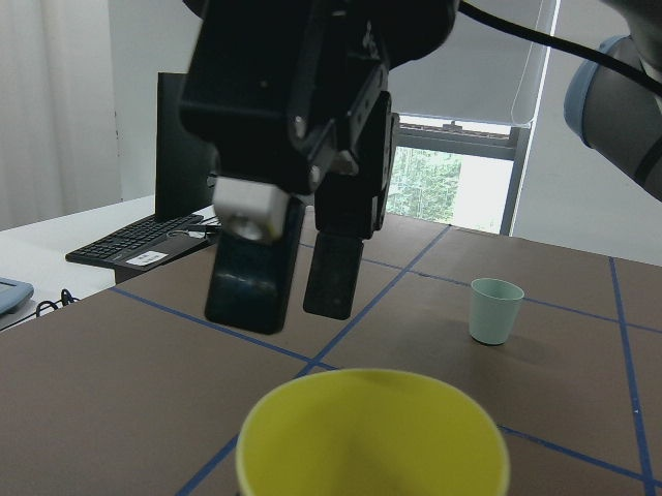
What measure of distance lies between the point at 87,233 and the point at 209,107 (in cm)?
136.2

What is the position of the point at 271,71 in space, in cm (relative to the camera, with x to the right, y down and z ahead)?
(-1.4, -4.1, 11.1)

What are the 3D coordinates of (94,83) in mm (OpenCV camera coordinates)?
(-1052, -743, 2131)

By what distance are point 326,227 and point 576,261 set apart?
107.7 cm

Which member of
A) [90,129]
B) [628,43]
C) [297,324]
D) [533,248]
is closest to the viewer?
[628,43]

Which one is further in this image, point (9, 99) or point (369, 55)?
point (9, 99)

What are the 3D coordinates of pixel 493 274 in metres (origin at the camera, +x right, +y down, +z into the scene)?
(0.344, 0.052, 1.014)

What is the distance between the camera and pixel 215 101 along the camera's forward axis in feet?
0.356

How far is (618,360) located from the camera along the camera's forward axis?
2.394 feet

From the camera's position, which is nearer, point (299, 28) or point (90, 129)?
point (299, 28)

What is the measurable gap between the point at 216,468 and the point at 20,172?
239.3 cm

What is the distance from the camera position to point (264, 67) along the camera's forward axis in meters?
0.111

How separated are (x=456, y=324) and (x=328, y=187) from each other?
63.6 centimetres

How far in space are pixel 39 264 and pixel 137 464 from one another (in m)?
0.810

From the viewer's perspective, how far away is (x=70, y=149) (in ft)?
7.472

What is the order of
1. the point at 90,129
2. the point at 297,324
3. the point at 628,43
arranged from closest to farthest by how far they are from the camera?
the point at 628,43, the point at 297,324, the point at 90,129

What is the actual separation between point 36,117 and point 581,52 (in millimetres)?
2515

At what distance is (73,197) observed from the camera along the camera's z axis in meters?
2.360

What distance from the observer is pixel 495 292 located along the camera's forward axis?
75.6cm

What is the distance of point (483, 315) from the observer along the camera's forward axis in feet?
2.366

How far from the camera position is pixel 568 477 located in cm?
49.9

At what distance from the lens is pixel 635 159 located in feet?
1.034

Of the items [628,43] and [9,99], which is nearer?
[628,43]
